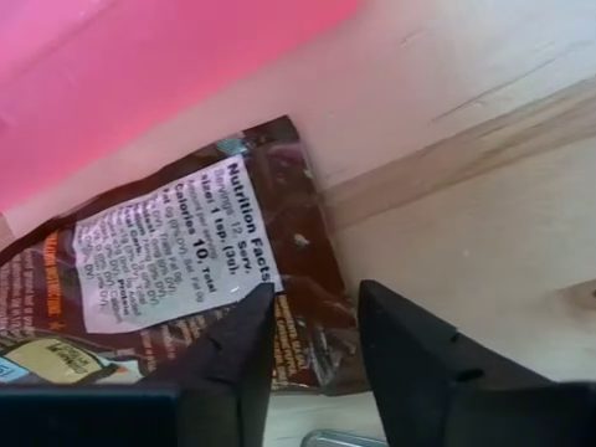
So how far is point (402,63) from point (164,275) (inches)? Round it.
~3 in.

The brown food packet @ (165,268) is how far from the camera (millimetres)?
~113 mm.

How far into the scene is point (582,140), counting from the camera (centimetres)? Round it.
~9 cm.

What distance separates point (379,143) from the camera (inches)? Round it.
~4 in.

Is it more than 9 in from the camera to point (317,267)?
No.

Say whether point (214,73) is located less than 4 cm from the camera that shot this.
No.

